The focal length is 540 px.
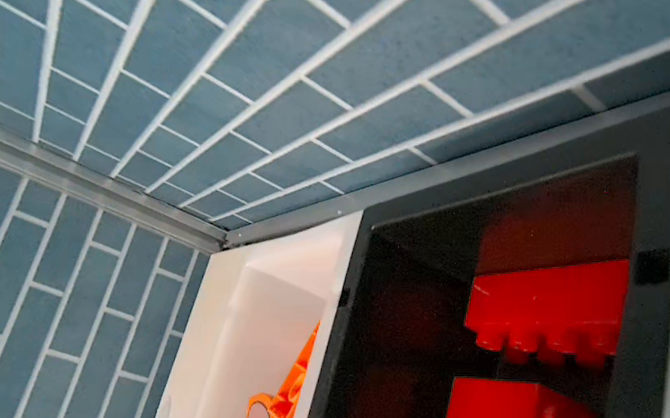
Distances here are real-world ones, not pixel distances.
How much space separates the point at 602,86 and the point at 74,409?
24.90 inches

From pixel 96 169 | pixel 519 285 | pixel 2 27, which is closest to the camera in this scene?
pixel 519 285

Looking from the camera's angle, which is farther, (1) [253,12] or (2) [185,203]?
(2) [185,203]

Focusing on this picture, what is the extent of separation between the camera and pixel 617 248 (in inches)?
6.15

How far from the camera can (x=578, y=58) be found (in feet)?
0.765

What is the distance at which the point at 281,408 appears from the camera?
0.821ft

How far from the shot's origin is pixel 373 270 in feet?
0.645

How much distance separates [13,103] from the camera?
0.535 m

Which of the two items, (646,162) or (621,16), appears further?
(621,16)

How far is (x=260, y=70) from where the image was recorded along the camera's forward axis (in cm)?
33.0

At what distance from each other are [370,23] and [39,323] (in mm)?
548

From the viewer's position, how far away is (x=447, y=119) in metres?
0.310

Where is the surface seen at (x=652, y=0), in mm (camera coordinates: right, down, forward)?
(113, -68, 197)

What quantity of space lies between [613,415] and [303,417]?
0.380 ft

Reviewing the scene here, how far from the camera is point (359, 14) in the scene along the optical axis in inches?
10.08

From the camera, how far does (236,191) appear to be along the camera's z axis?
1.816 ft

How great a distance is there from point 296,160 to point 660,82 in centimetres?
26.2

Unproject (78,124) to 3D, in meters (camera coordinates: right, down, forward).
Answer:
(-0.233, -0.068, 0.525)

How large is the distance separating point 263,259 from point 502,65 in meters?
0.146

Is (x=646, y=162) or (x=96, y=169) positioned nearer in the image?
(x=646, y=162)

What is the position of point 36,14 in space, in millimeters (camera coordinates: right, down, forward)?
(-183, -109, 365)

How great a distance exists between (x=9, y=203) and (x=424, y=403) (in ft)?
1.942

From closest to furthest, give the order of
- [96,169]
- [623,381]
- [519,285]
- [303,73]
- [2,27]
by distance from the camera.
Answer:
[623,381]
[519,285]
[303,73]
[2,27]
[96,169]
